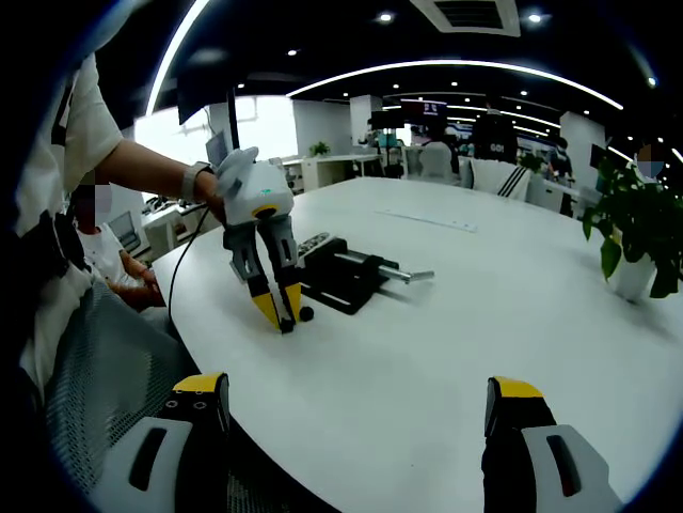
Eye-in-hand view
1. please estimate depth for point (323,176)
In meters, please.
It's about 3.867 meters away.
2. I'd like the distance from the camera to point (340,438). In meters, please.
The depth is 0.152 meters.
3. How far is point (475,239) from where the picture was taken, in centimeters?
It's 46.2 centimeters away.
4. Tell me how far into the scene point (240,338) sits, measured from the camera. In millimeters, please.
That's 255 millimeters.
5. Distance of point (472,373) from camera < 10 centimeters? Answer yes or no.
No
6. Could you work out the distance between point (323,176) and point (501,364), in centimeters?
Somewhere around 416.9 centimeters.
